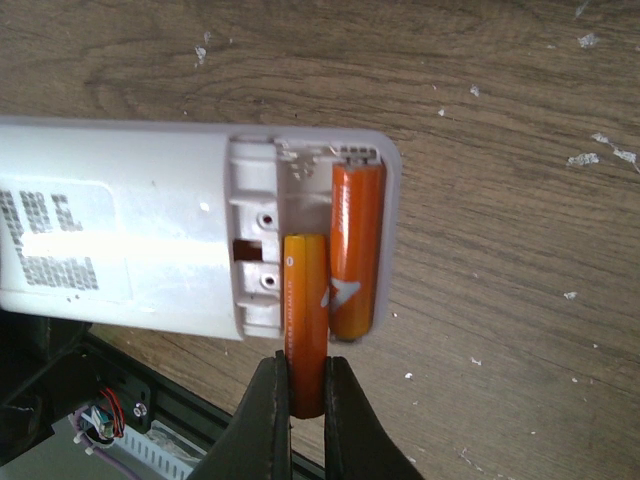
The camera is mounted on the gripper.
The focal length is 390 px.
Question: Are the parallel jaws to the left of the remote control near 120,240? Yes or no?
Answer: No.

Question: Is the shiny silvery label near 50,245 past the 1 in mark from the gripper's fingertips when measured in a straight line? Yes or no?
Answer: Yes.

